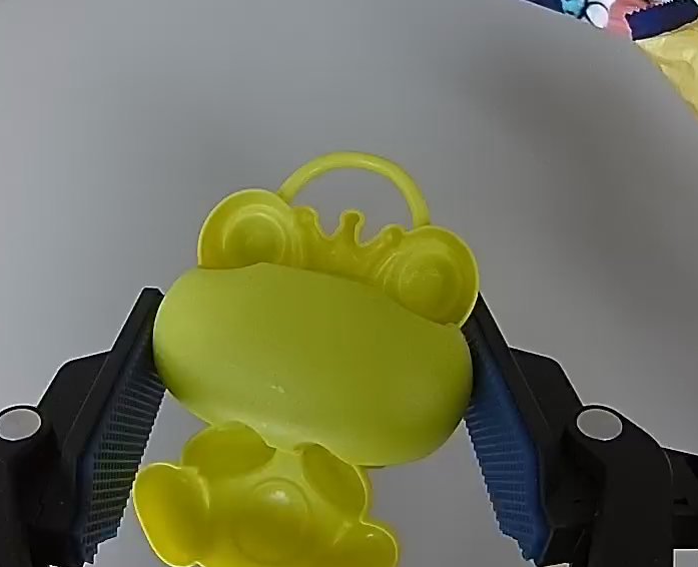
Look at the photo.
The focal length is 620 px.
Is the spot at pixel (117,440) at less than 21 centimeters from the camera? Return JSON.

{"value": true}

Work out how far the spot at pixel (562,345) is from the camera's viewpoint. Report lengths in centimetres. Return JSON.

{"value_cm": 24.9}

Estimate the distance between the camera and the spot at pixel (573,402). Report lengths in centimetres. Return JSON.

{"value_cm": 8.9}

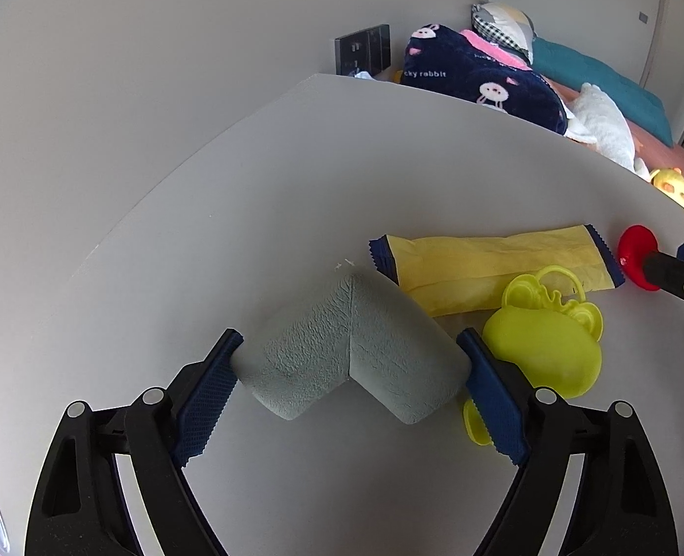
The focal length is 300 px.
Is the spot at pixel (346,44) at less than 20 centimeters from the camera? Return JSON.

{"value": false}

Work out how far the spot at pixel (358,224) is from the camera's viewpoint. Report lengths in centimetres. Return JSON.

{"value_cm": 16.5}

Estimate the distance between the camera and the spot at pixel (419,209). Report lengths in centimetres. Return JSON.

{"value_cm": 17.0}

